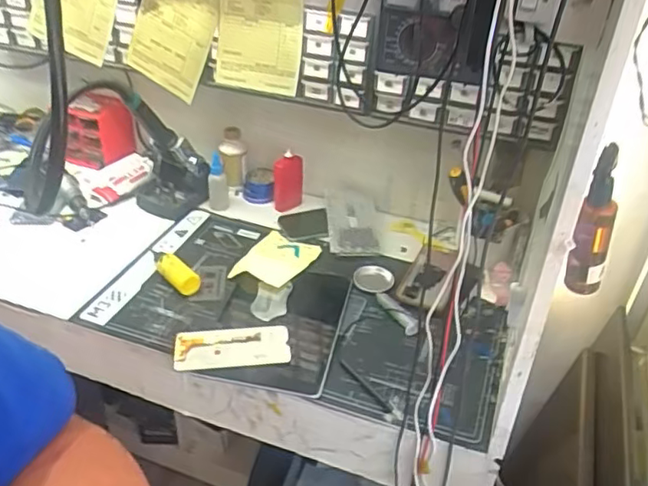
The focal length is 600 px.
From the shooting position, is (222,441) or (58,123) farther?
(222,441)

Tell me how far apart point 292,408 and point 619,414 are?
0.502 m

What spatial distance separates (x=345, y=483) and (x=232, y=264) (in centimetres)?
47.9

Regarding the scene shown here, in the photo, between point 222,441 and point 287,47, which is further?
point 222,441

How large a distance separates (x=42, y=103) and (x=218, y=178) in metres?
0.498

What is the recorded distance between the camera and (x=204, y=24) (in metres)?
0.745

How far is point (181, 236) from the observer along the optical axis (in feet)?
3.365

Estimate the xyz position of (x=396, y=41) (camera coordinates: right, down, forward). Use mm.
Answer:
(77, -213, 627)

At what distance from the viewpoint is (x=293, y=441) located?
0.807 meters

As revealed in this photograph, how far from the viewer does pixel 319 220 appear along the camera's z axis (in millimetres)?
1078

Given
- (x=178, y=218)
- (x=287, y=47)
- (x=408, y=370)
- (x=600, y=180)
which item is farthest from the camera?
(x=178, y=218)

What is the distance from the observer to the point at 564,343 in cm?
114.2

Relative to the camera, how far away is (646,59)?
86.1cm

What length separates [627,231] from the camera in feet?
3.418

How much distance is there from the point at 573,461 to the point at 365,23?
2.321 ft

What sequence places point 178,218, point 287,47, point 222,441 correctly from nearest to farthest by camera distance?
point 287,47
point 178,218
point 222,441

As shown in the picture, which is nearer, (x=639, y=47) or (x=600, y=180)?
(x=600, y=180)

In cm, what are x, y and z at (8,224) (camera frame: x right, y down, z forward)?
(-55.4, -3.3, 105.8)

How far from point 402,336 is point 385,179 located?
36.7 centimetres

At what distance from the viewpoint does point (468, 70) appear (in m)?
0.625

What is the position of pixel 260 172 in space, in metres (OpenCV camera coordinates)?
(-0.124, -0.138, 1.163)

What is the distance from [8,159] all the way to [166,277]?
55.8cm

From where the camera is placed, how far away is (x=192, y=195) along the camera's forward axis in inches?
43.48
